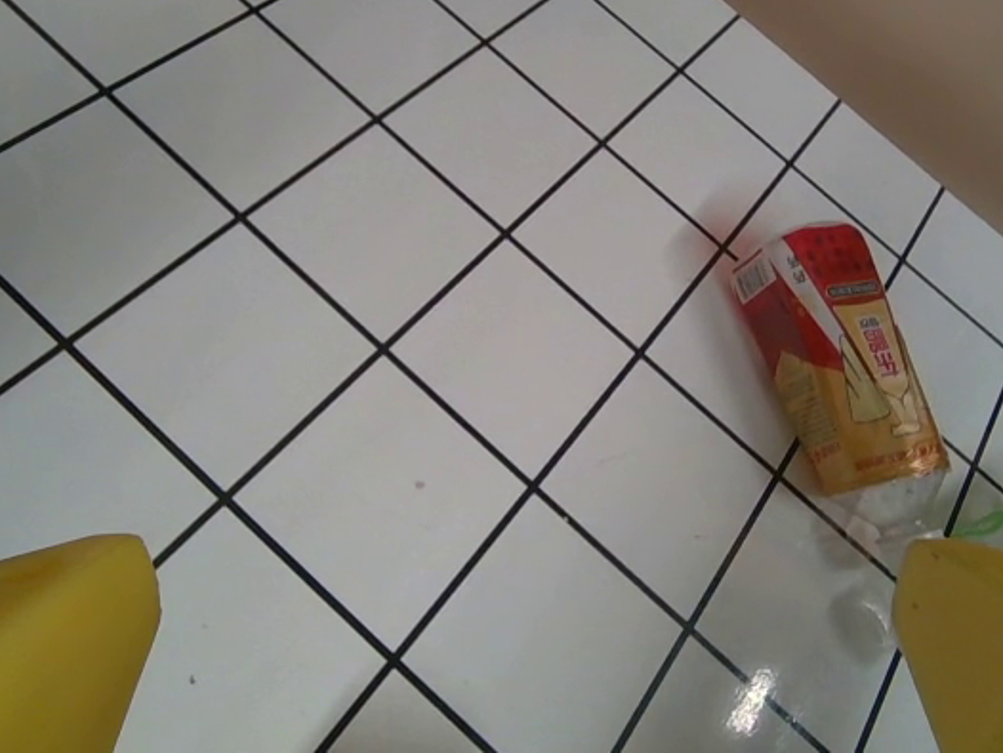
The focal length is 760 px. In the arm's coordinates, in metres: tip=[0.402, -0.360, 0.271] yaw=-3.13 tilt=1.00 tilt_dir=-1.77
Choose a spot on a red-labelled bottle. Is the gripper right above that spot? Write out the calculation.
Red-labelled bottle: at (843, 382)
Where the gripper would land: (331, 669)
Offset right in the image ≈ 0.232 m
Offset up in the image ≈ 0.131 m
Image right, in the arm's axes = (cos(yaw), sin(yaw)) = (cos(-3.13), sin(-3.13)) = (-1.000, -0.012)
Image up, in the arm's axes = (-sin(yaw), cos(yaw)) = (0.012, -1.000)
Move = offset right * image right + offset up * image up = 0.232 * (-1.000, -0.012) + 0.131 * (0.012, -1.000) = (-0.230, -0.134) m
Goal = tip + move = (0.402, -0.360) + (-0.230, -0.134) = (0.172, -0.494) m
Length of the move = sqrt((-0.230)^2 + (-0.134)^2) = 0.266 m
Lined up (within 0.02 m)? 0.266 >= 0.02, so no
